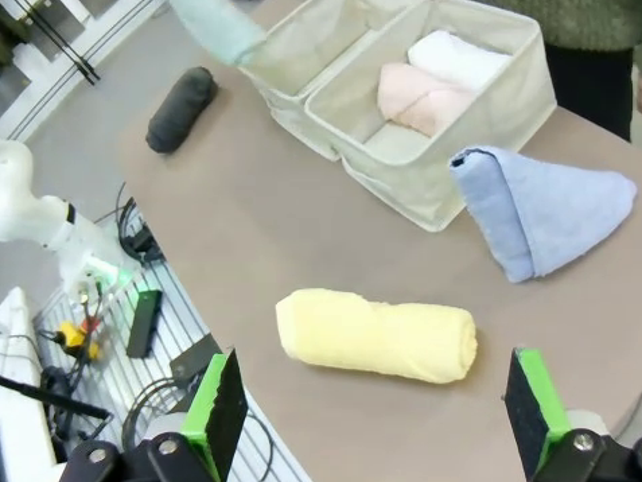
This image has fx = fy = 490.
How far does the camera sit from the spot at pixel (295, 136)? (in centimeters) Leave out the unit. 83.4
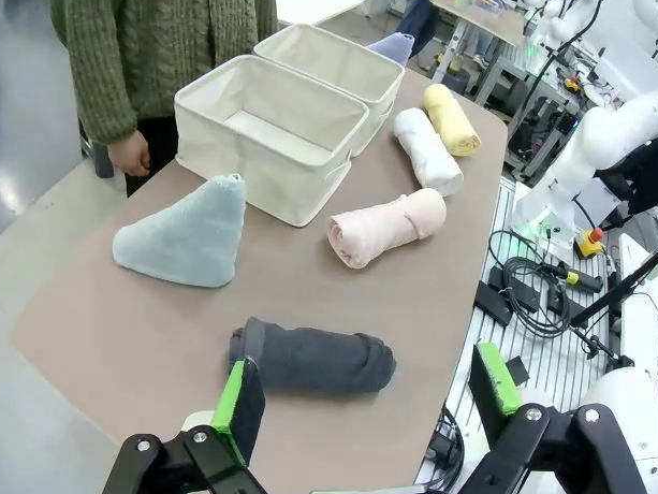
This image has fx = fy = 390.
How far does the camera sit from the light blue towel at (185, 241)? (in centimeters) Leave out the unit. 46.7
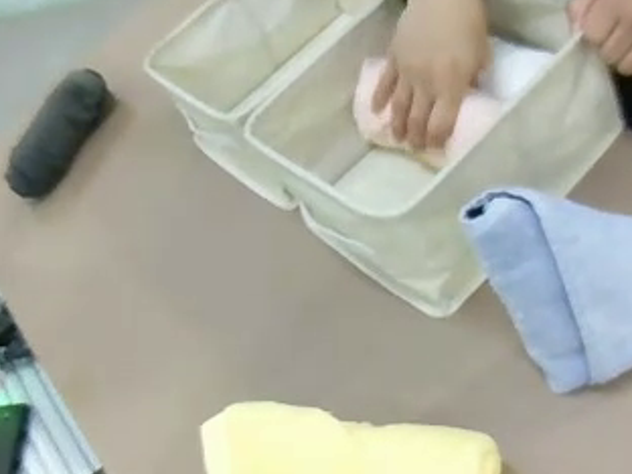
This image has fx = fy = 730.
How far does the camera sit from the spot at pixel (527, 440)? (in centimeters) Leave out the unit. 53.8
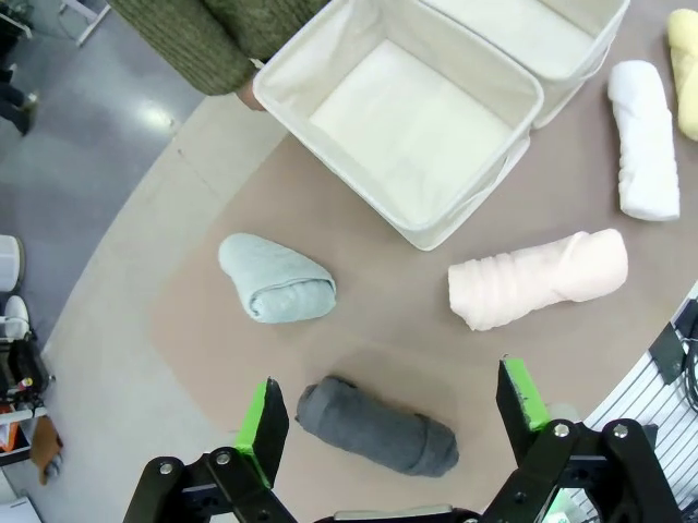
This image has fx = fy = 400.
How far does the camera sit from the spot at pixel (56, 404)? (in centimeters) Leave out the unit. 190.2
